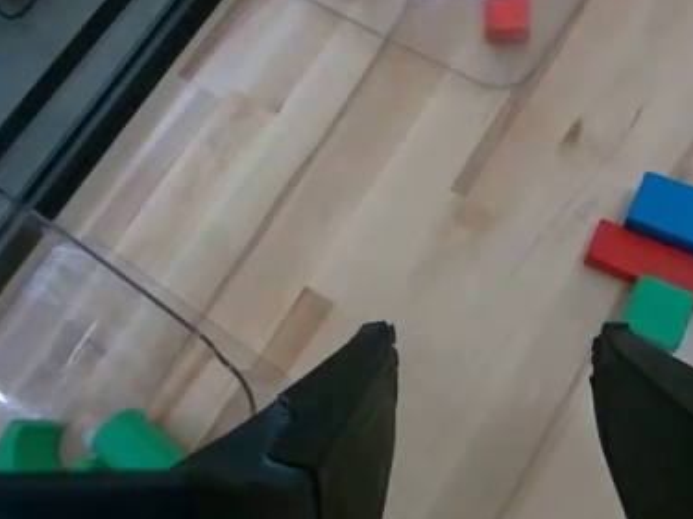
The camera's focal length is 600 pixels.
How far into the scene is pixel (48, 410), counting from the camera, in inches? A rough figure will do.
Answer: 16
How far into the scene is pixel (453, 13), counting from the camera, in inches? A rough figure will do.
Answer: 15
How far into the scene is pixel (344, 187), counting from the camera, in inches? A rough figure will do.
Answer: 15
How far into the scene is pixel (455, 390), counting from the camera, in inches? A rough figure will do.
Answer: 13
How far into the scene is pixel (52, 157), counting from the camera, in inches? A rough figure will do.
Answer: 17
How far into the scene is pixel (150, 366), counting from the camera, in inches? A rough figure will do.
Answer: 15
